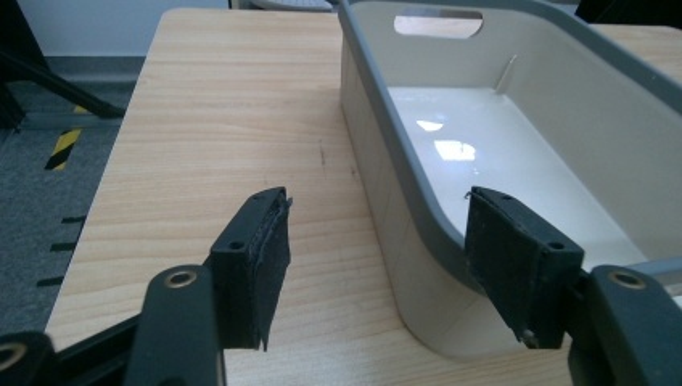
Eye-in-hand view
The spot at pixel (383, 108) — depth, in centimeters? It's about 16 cm away.
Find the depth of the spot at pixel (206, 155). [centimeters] About 25 cm from the camera.
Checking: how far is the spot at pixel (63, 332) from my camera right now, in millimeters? 163 mm, roughly.
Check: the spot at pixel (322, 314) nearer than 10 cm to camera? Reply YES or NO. NO
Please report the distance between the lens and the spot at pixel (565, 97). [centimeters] Around 28 cm.
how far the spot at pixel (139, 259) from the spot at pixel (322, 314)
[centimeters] 11 cm or so.
